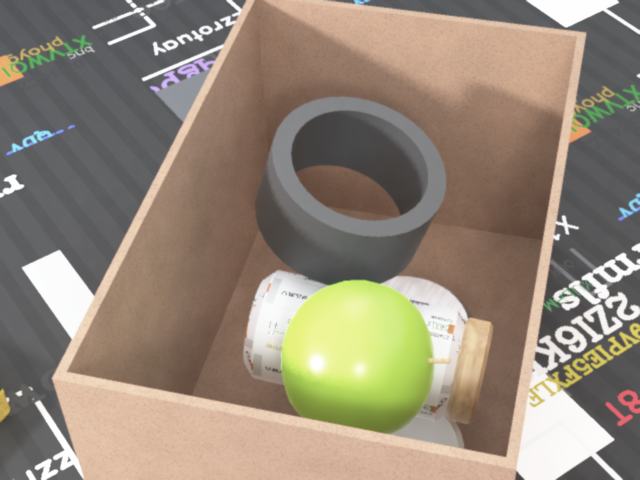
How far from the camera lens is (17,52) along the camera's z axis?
37.41 inches

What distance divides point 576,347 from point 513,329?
0.04 metres

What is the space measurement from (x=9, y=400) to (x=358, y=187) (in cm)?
26.6

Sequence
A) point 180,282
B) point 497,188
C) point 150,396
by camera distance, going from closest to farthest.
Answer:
point 150,396, point 180,282, point 497,188

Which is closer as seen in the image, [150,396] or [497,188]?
[150,396]

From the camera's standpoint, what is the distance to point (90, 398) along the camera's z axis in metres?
0.51

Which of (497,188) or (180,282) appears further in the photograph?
(497,188)

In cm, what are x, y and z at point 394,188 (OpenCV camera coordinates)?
(4.3, -3.0, 67.2)

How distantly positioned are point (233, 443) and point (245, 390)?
0.655ft

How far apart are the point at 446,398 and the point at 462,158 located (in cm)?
19.6

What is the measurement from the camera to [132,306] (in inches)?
22.53

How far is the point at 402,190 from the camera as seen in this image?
0.67 meters

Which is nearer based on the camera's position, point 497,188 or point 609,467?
point 609,467

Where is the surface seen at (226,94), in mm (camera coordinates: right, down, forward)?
(-54, -84, 670)

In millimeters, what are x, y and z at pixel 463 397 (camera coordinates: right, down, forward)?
(75, 82, 605)

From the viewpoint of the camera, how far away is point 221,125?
26.40 inches

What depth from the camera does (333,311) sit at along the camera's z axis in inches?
21.33

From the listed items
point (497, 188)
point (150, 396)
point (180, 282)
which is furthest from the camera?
point (497, 188)

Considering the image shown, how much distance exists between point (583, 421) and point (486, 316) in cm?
9.3

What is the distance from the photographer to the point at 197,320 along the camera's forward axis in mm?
686

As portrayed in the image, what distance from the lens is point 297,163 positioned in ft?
2.18

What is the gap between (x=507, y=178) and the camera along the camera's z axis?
751 mm

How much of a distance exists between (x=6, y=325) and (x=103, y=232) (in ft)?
0.32
